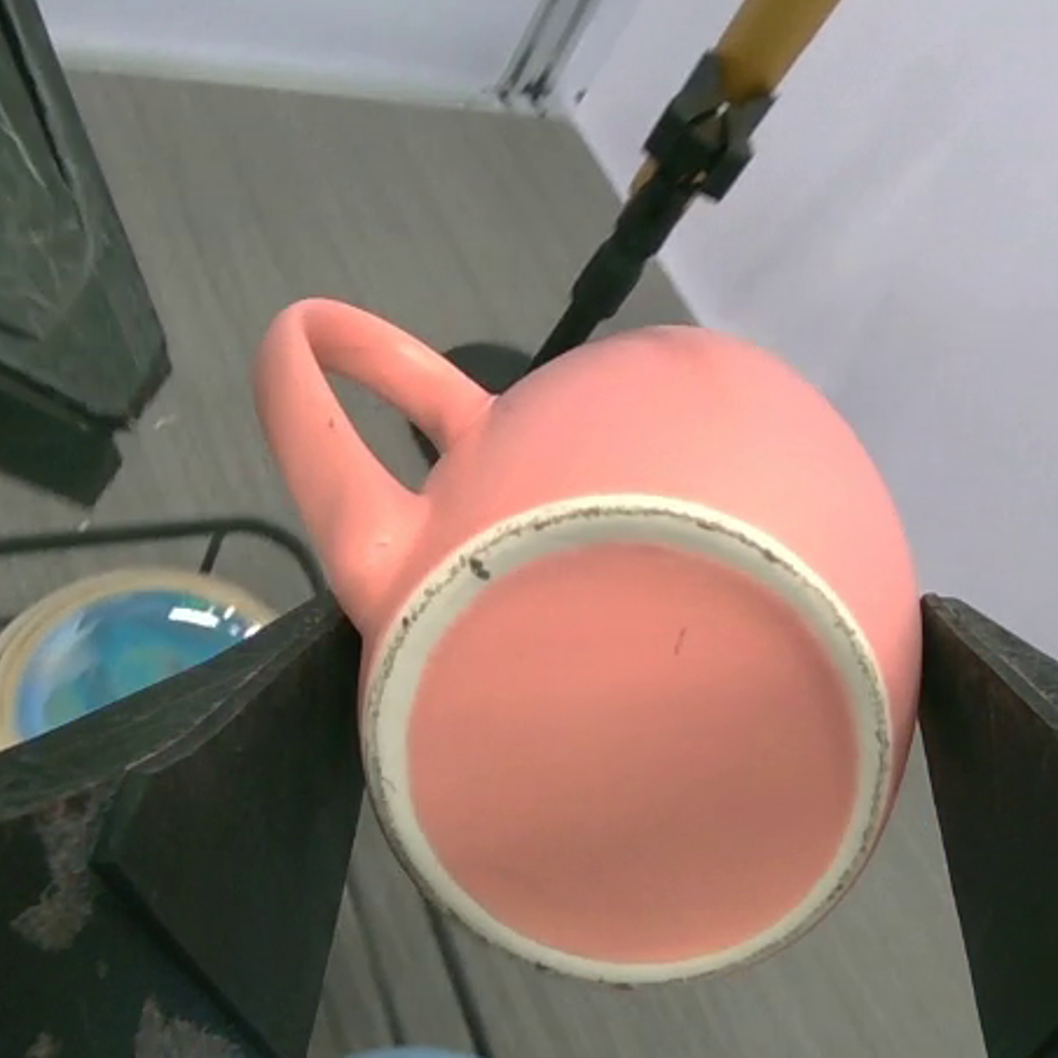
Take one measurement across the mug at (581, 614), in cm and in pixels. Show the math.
Actual size ≈ 6.6 cm
Opposite edges: (364, 678), (899, 523)
Apparent size = √((899 - 364)² + (678 - 523)²) = 557 px
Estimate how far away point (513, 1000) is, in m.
0.401
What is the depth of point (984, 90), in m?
0.566
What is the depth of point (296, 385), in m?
0.135
